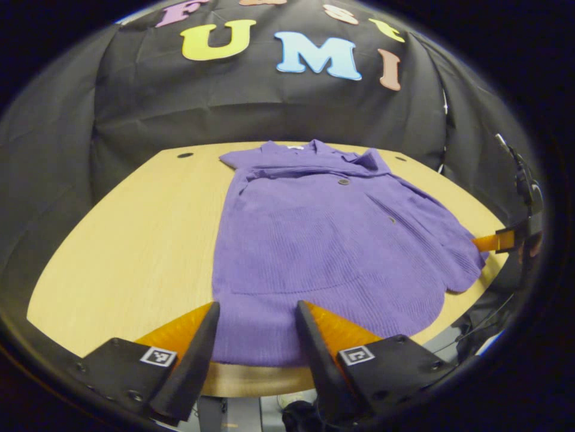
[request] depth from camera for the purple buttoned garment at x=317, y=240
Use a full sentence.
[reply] In this image, the depth of the purple buttoned garment at x=317, y=240 is roughly 26 cm.
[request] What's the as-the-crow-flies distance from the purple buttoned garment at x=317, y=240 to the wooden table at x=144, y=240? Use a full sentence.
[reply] The segment joining the purple buttoned garment at x=317, y=240 and the wooden table at x=144, y=240 has a length of 25 cm.
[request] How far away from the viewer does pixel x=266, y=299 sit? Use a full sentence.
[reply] In camera coordinates, pixel x=266, y=299 has a depth of 17 cm.
